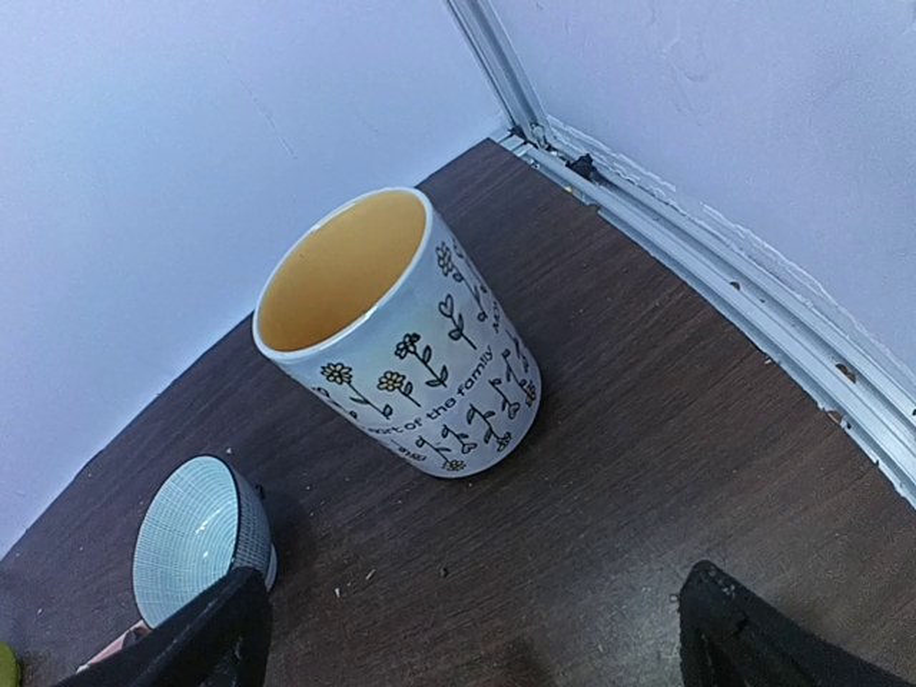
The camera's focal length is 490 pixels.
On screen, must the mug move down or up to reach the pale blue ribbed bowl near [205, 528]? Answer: down
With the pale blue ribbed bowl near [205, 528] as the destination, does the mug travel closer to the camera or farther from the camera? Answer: farther
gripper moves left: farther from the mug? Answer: No
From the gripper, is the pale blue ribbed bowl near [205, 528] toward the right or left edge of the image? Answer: left
